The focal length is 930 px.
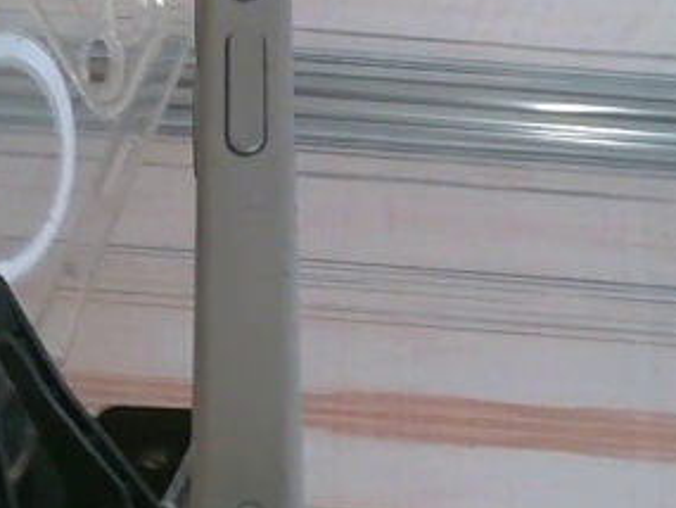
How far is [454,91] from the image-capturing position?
770mm

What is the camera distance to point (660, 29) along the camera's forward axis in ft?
2.300

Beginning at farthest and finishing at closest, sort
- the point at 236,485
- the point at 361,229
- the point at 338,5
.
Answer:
1. the point at 361,229
2. the point at 338,5
3. the point at 236,485

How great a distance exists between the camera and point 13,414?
0.197 metres

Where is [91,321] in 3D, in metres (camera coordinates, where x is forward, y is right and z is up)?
(0.703, -0.192, -0.052)

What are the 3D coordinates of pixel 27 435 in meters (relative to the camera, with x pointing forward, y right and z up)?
(0.201, -0.070, -0.041)

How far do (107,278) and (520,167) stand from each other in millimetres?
347

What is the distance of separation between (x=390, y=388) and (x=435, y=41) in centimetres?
26.4

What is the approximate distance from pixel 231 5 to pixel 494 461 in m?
0.652

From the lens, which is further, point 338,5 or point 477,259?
point 477,259

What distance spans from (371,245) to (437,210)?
0.206 ft

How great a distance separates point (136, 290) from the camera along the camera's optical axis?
2.343 feet

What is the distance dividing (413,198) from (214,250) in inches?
27.15

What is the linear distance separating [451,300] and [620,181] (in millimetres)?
176

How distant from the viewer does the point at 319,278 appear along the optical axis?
73.5 cm

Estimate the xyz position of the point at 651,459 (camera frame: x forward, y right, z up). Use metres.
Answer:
(0.718, 0.234, -0.156)

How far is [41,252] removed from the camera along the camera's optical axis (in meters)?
0.217

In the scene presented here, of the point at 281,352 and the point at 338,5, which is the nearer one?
the point at 281,352

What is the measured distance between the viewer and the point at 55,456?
0.207 m

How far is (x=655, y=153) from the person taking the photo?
797 millimetres

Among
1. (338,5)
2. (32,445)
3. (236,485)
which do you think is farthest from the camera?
(338,5)

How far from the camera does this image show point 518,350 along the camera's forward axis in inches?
28.93

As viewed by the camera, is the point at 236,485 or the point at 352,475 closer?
the point at 236,485
